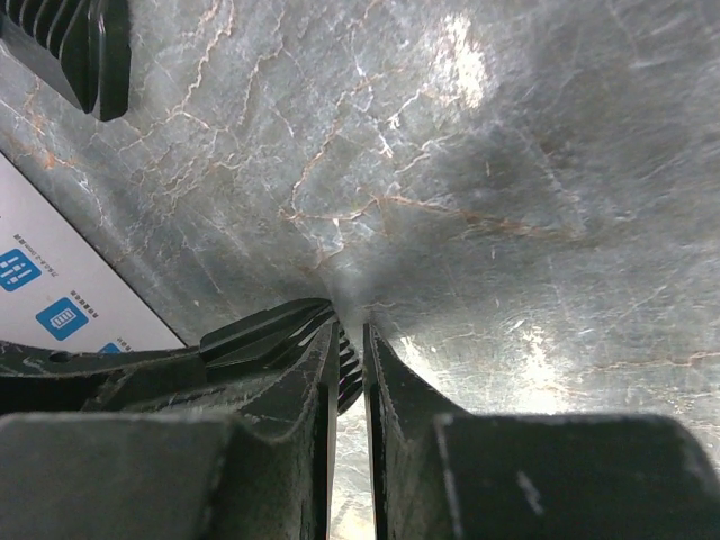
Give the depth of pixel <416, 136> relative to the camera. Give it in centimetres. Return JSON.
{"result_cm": 10.2}

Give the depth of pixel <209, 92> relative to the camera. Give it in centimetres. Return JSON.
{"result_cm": 12.4}

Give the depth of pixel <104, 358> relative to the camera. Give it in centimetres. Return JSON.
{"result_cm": 15.0}

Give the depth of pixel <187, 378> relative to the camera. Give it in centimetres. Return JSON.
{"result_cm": 14.7}

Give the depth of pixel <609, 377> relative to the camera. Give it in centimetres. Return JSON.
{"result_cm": 11.5}

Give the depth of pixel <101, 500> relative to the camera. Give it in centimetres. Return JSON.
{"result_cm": 3.0}

